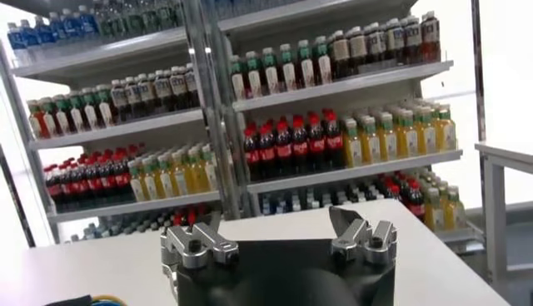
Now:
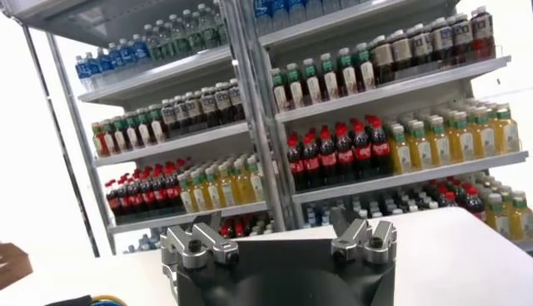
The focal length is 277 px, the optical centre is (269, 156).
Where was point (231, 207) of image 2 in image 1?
[184, 196]
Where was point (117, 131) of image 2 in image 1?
[60, 112]
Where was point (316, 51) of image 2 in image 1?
[276, 41]
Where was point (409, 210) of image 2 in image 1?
[358, 202]
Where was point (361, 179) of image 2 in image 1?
[315, 171]
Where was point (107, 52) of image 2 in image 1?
[47, 22]
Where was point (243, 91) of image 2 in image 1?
[199, 77]
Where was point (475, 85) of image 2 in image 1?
[423, 86]
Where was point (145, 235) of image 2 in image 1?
[91, 225]
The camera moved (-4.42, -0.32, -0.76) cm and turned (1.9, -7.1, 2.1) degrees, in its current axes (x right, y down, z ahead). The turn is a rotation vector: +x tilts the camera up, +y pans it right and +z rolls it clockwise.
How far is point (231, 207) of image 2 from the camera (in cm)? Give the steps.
Same point in image 1: (184, 196)
Lens distortion: small
Without the rotation = (184, 196) rotated by (-1.9, 7.1, -2.1) degrees = (222, 207)
Parallax in x = 222 - 231 = -9 px, too small to triangulate
Depth by eye ≈ 127.2 cm
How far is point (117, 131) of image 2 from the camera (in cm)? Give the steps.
Same point in image 1: (60, 112)
Lens distortion: small
Without the rotation = (60, 112) rotated by (-1.9, 7.1, -2.1) degrees = (109, 131)
Parallax in x = 109 - 117 = -8 px, too small to triangulate
Depth by eye ≈ 140.1 cm
